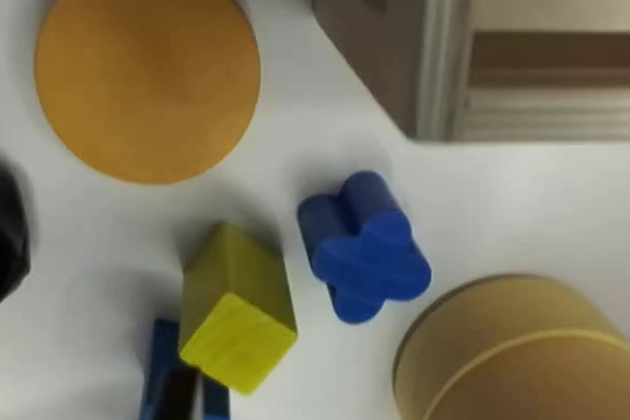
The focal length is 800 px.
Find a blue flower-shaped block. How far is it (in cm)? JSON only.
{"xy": [365, 254], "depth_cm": 26.7}
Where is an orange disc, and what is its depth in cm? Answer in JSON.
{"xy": [148, 70], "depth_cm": 25.0}
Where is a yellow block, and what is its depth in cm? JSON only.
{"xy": [240, 308], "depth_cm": 24.8}
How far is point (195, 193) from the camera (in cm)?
29.1
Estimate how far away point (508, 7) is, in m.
0.139
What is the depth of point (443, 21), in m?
0.136
